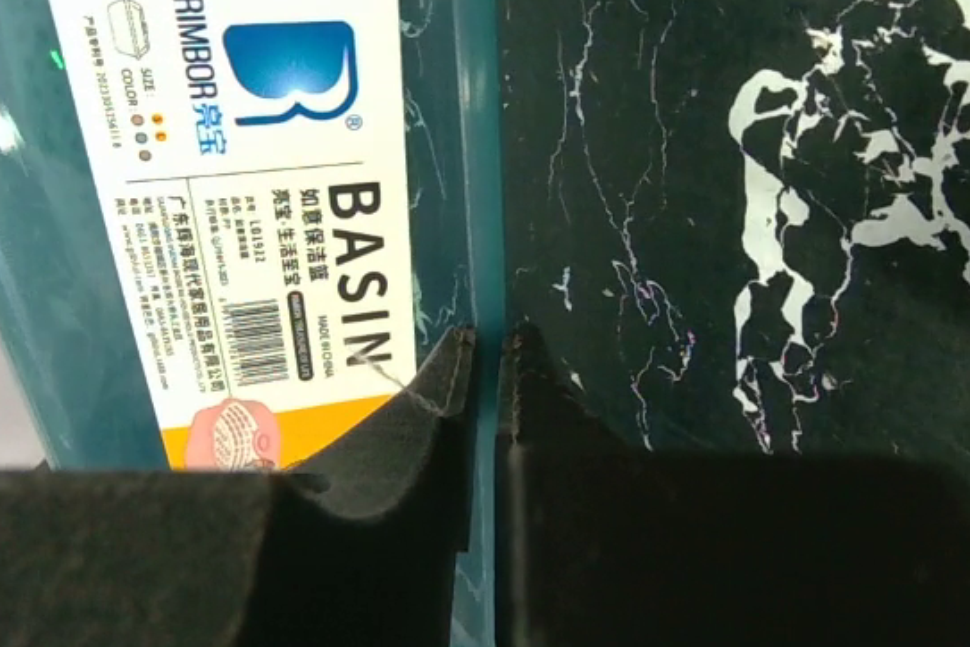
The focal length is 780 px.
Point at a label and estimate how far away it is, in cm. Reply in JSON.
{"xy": [227, 43], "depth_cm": 11.4}
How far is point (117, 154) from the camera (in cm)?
11.9
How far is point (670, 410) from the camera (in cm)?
23.3
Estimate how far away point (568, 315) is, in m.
0.26
